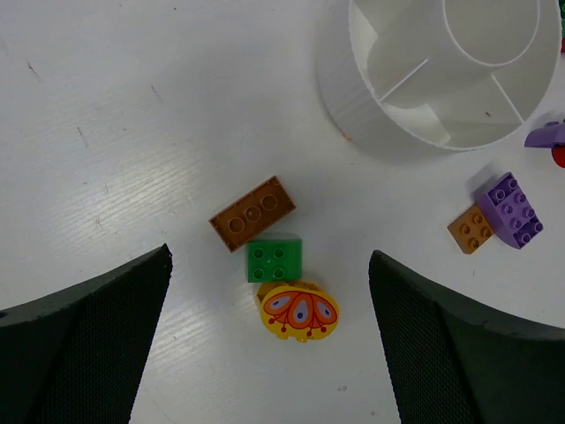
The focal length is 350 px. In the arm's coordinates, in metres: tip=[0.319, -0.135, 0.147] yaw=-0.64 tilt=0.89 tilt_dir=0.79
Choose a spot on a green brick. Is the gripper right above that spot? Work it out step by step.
Green brick: pixel (274, 260)
Spot straight below the gripper: (245, 235)
Offset right in the image ≈ 0.022 m
Offset up in the image ≈ -0.019 m
Image right, in the arm's axes = (cos(yaw), sin(yaw)) = (cos(-0.64), sin(-0.64)) = (0.802, -0.597)
Image up, in the arm's axes = (-sin(yaw), cos(yaw)) = (0.597, 0.802)
Move = offset right × image right + offset up × image up = 0.022 × (0.802, -0.597) + (-0.019) × (0.597, 0.802) = (0.006, -0.028) m
Goal = tip + move = (0.319, -0.135) + (0.006, -0.028) = (0.325, -0.163) m
Distance to move = √(0.006² + (-0.028)²) = 0.029 m
Lined up (within 0.02 m)? 0.029 ≥ 0.02, so no
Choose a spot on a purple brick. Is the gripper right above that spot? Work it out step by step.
Purple brick: pixel (508, 212)
Spot straight below the gripper: (245, 235)
Offset right in the image ≈ 0.228 m
Offset up in the image ≈ 0.022 m
Image right, in the arm's axes = (cos(yaw), sin(yaw)) = (cos(-0.64), sin(-0.64)) = (0.802, -0.597)
Image up, in the arm's axes = (-sin(yaw), cos(yaw)) = (0.597, 0.802)
Move = offset right × image right + offset up × image up = 0.228 × (0.802, -0.597) + 0.022 × (0.597, 0.802) = (0.196, -0.118) m
Goal = tip + move = (0.319, -0.135) + (0.196, -0.118) = (0.515, -0.253) m
Distance to move = √(0.196² + (-0.118)²) = 0.229 m
Lined up (within 0.02 m)? 0.229 ≥ 0.02, so no
